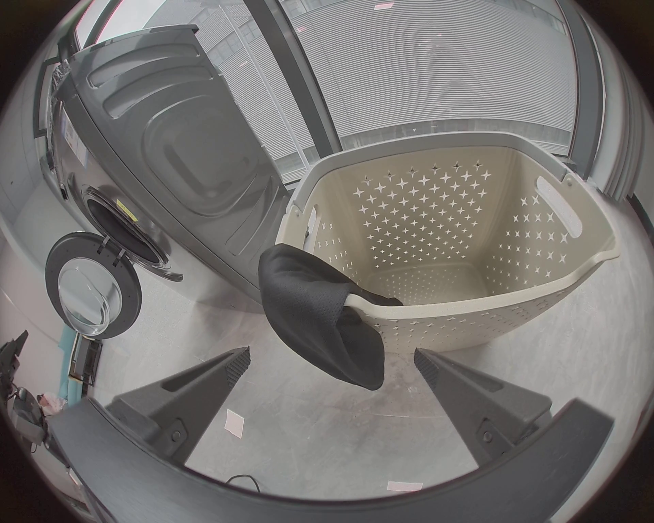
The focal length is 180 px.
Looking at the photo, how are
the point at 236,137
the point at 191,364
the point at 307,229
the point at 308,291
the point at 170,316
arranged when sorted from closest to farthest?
the point at 308,291 < the point at 307,229 < the point at 236,137 < the point at 191,364 < the point at 170,316

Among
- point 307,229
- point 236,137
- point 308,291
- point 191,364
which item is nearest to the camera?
point 308,291

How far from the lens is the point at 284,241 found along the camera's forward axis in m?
0.182

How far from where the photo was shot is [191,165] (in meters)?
0.267

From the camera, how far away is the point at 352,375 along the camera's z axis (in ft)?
0.498

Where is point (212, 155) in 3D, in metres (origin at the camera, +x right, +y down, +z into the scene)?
(-0.253, -0.232, 0.308)

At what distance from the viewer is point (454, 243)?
14.62 inches

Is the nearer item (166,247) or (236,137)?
(166,247)

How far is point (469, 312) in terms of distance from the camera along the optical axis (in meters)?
0.109

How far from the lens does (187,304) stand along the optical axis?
0.775 metres

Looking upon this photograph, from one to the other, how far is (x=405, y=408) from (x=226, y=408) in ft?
1.696

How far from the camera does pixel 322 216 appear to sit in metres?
0.287

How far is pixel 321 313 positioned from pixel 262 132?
1016mm

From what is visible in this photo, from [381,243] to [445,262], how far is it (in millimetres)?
202

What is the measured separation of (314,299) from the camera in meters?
0.112

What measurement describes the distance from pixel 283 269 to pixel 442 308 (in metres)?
0.131

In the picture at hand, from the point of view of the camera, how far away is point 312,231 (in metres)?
0.255

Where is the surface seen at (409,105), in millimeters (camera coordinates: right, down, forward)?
(359, -682, 572)

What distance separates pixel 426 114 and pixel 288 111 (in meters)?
0.633

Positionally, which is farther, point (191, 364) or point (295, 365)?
point (191, 364)

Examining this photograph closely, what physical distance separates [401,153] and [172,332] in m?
1.171

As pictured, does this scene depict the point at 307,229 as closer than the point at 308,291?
No

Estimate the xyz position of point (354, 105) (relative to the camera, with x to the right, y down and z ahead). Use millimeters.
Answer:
(118, -691, 620)
